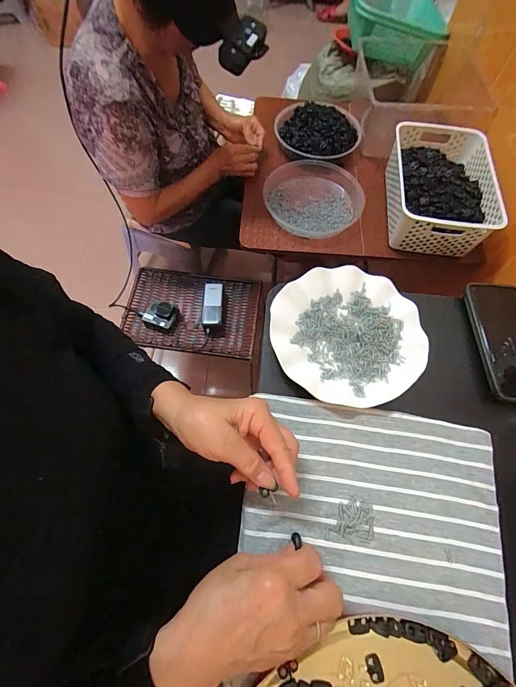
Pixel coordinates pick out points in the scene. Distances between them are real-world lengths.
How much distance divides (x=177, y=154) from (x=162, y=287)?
35.6 cm

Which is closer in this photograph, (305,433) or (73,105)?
(305,433)

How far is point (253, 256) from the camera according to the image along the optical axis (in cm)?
139.5

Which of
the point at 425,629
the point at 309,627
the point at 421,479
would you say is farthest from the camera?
the point at 421,479

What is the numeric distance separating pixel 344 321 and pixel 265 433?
0.639 ft

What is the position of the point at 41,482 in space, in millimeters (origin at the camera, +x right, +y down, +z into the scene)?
(-227, 145, 337)

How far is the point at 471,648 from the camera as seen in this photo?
0.283 meters

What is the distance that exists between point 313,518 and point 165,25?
77.5cm

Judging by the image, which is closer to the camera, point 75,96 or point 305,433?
point 305,433

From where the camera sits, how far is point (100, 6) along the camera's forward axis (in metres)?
0.591

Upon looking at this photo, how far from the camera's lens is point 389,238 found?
752 millimetres

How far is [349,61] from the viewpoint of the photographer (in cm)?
109.3

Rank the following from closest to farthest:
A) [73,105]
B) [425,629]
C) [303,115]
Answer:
[425,629] < [73,105] < [303,115]

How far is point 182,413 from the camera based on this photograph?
0.969ft

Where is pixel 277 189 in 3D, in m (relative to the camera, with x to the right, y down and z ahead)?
(0.049, -0.384, 0.807)

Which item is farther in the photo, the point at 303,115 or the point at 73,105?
the point at 303,115

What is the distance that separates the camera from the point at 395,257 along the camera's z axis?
29.65 inches

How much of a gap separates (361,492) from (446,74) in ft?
4.388

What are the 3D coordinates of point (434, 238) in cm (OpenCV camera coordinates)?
(37.6, -22.4, 68.8)

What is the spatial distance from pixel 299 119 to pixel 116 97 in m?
0.497

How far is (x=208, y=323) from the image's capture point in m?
0.854

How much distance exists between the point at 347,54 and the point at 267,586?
1.457 metres

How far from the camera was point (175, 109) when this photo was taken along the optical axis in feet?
2.401
